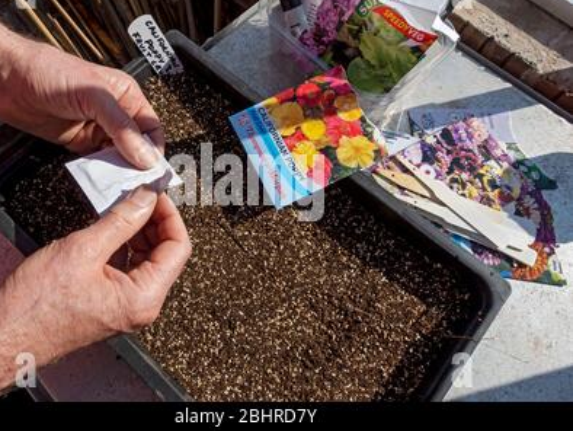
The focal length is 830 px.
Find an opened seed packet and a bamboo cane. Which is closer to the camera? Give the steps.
Opened seed packet: pixel (309, 137), depth ≈ 63.1 cm
Bamboo cane: pixel (64, 37), depth ≈ 80.6 cm
Compare the depths: 63.1 < 80.6
Closer to the camera: opened seed packet
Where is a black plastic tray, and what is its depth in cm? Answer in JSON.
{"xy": [364, 188], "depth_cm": 62.1}
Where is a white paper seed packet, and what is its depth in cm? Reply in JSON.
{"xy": [115, 176], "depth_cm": 59.1}
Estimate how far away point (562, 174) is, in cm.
69.1
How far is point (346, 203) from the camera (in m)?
0.640
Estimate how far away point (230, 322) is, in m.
0.609
